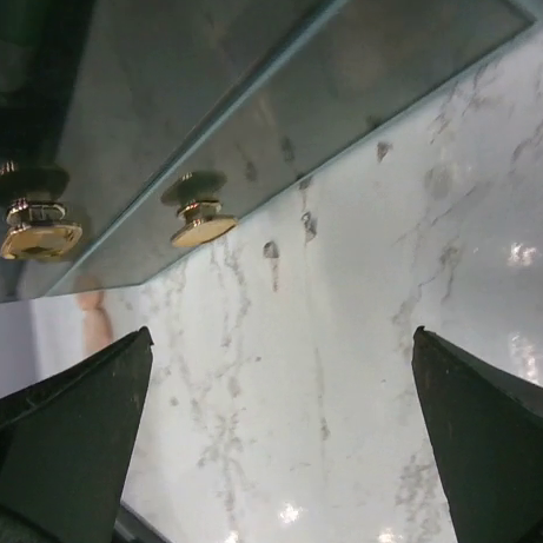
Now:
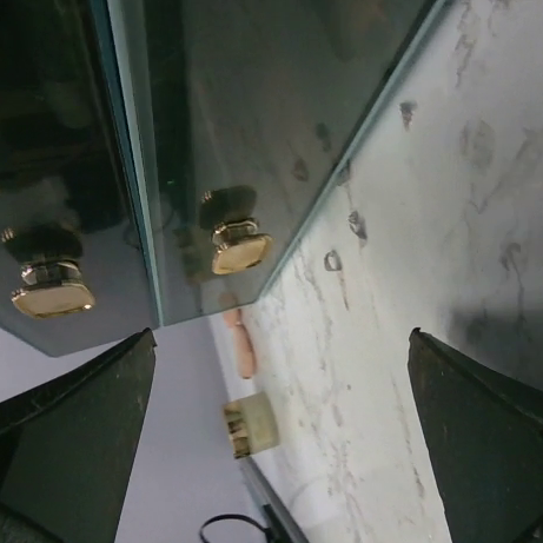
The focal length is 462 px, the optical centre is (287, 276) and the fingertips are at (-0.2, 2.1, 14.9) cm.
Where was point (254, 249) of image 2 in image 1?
[219, 228]
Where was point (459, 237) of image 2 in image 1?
[410, 240]
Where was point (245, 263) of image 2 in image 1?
[203, 238]
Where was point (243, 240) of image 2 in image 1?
[216, 218]
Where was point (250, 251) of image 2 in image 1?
[215, 229]
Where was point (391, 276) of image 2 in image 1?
[336, 265]
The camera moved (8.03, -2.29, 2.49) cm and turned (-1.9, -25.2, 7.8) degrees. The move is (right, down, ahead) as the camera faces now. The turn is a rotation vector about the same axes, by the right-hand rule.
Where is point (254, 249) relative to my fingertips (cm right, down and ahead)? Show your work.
In image 1: (219, 228)
Lens distortion: small
Without the rotation = (219, 228) rotated by (1.9, 25.2, -7.8) degrees = (419, 206)
Disparity in x = 419 − 254 = 165 px
Pixels from centre = 419 − 287 = 132 px
Depth = (focal length × move right − pixels from centre × move ahead) ÷ disparity = (462 × 8.03 − 132 × 2.49) ÷ 165 = (3709.86 − 328.68) ÷ 165 = 3381.18 ÷ 165 = 20.5 cm
Right of the camera = (x − centre x) × depth ÷ focal length = (254 − 287) × 20.5 ÷ 462 = -1.5 cm
Down from the camera = (y − centre y) × depth ÷ focal length = (249 − 276) × 20.5 ÷ 462 = -1.2 cm
Offset = (right, down, depth) − fingertips = (-1.5, -1.2, 20.5) − (-0.2, 2.1, 14.9) = (-1.3, -3.3, 5.6) cm
Between the fingers? no
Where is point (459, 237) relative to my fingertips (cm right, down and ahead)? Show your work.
In image 1: (410, 240)
Lens distortion: small
Without the rotation = (410, 240) rotated by (1.9, 25.2, -7.8) degrees = (667, 176)
Disparity in x = 667 − 459 = 208 px
Pixels from centre = 667 − 287 = 380 px
Depth = (focal length × move right − pixels from centre × move ahead) ÷ disparity = (462 × 8.03 − 380 × 2.49) ÷ 208 = (3709.86 − 946.2) ÷ 208 = 2763.66 ÷ 208 = 13.3 cm
Right of the camera = (x − centre x) × depth ÷ focal length = (459 − 287) × 13.3 ÷ 462 = 5.0 cm
Down from the camera = (y − centre y) × depth ÷ focal length = (237 − 276) × 13.3 ÷ 462 = -1.1 cm
Offset = (right, down, depth) − fingertips = (5.0, -1.1, 13.3) − (-0.2, 2.1, 14.9) = (5.2, -3.2, -1.6) cm
Between the fingers? no
